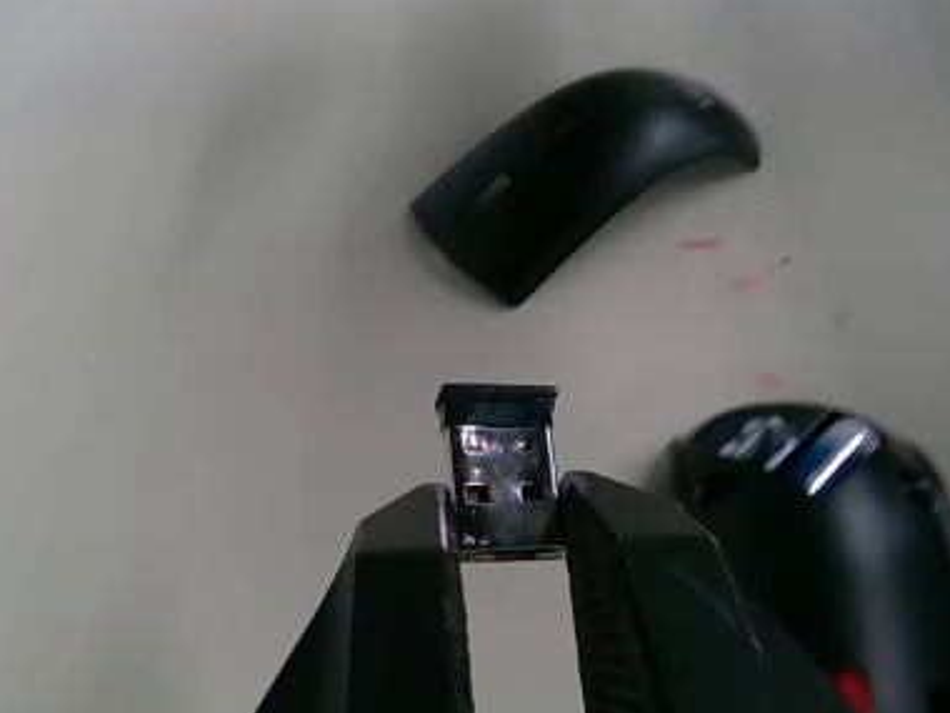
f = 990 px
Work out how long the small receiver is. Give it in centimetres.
A ruler laid along the small receiver would read about 1.8cm.
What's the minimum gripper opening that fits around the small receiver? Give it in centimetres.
The width across the small receiver works out to 1.0cm.
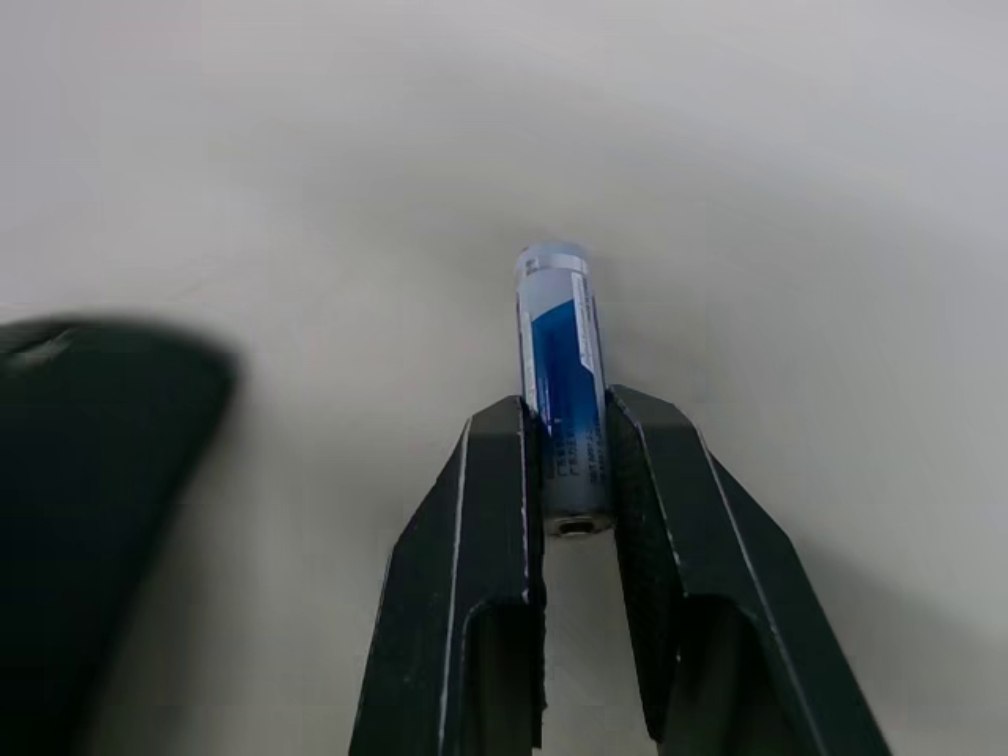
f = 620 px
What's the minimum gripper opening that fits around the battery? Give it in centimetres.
The width across the battery works out to 1.2cm.
